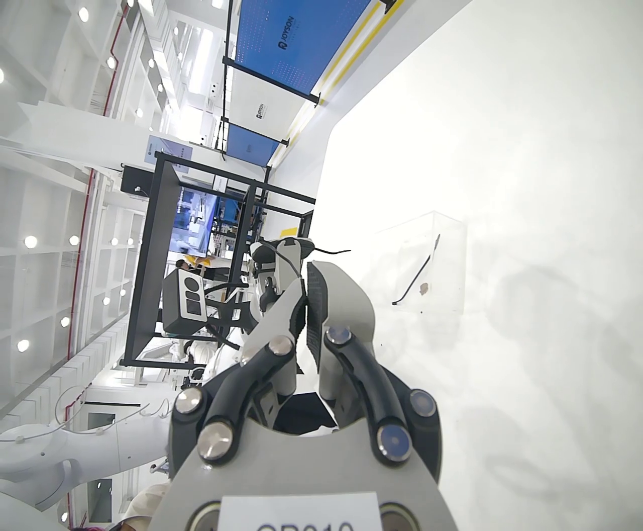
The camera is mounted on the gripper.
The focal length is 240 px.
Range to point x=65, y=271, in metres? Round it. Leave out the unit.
3.0
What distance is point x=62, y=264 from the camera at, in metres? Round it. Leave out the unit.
3.0
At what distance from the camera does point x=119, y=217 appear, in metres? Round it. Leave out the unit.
3.6
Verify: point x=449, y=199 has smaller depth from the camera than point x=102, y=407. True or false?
True
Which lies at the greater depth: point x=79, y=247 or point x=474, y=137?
point x=79, y=247
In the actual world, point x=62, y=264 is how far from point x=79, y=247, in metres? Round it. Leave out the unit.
0.3
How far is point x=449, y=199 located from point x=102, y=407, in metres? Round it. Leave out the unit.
4.6
